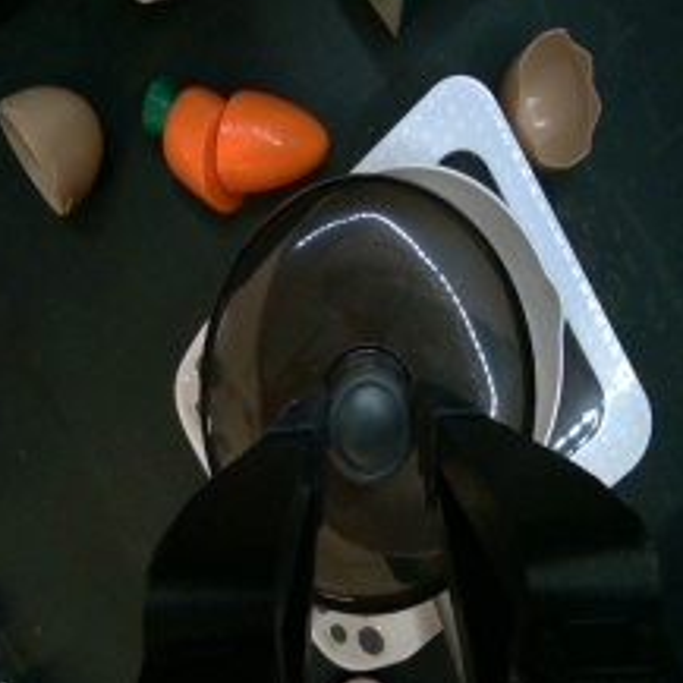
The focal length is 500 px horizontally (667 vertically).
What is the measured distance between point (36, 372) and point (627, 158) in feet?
1.050

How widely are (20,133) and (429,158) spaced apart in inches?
7.25

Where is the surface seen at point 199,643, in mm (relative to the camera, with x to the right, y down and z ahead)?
(-20, 33, 70)

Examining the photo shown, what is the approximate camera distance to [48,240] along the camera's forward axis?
0.269 m

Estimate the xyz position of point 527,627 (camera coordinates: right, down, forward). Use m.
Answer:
(0.027, 0.032, 0.072)

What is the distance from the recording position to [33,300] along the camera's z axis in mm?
273

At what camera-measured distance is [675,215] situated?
0.763ft

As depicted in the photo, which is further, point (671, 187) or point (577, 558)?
point (671, 187)

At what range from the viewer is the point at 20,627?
0.292 m

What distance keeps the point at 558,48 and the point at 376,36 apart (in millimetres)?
83

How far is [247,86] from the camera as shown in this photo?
24.6 cm

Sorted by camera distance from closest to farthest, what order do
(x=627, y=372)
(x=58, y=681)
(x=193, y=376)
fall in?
(x=627, y=372) < (x=193, y=376) < (x=58, y=681)

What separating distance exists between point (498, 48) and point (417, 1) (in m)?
0.043

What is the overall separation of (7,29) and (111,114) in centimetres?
6.6

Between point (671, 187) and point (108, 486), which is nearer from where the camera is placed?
point (671, 187)

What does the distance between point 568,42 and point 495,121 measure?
4.1 cm

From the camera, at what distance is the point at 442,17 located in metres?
0.233

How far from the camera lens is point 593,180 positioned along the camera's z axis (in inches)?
9.22

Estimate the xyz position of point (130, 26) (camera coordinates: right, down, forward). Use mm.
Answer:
(-107, -120, 251)

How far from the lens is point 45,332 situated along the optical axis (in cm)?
27.4

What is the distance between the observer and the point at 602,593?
7.1 centimetres

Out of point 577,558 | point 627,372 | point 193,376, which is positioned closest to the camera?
point 577,558

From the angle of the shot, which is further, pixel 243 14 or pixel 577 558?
pixel 243 14
